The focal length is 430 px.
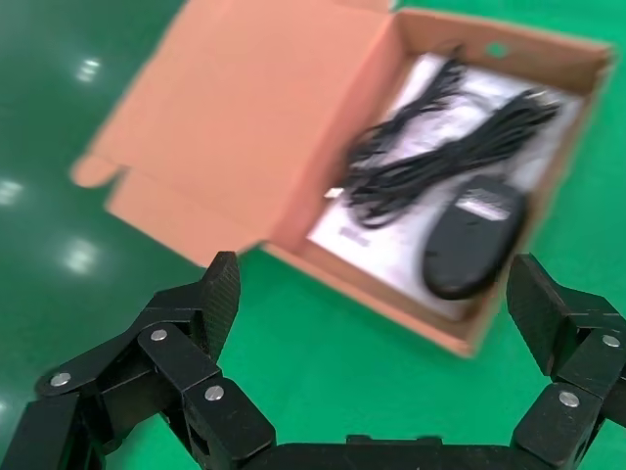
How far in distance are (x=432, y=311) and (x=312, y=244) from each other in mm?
118

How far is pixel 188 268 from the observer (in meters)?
0.415

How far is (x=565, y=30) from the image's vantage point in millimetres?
333

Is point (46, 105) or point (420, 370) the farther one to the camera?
point (46, 105)

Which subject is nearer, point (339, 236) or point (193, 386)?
point (193, 386)

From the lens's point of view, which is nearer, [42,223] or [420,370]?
[420,370]

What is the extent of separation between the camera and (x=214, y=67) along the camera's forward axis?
1.385 feet

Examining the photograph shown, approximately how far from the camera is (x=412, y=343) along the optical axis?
0.315m

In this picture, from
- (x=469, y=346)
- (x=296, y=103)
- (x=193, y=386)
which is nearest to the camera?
(x=193, y=386)

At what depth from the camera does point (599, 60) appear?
283 mm

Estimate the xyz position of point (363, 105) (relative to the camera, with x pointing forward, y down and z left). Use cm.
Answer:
(36.9, -11.3, -4.4)

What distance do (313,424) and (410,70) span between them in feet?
1.028

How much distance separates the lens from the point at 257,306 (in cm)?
37.5

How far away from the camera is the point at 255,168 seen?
0.369 meters

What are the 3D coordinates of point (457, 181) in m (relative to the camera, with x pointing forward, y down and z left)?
(0.334, -0.043, -0.116)

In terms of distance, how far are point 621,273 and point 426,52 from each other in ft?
0.789

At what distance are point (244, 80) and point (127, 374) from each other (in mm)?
347

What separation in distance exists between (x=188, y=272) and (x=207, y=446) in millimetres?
346

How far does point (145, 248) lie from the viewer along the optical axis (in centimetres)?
44.5

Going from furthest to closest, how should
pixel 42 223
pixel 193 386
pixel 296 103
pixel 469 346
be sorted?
pixel 42 223, pixel 296 103, pixel 469 346, pixel 193 386

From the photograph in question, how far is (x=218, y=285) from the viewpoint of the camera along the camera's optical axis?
0.136 metres

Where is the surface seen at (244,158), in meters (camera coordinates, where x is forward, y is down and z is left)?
(0.377, -0.066, 0.059)

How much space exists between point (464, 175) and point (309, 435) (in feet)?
0.777
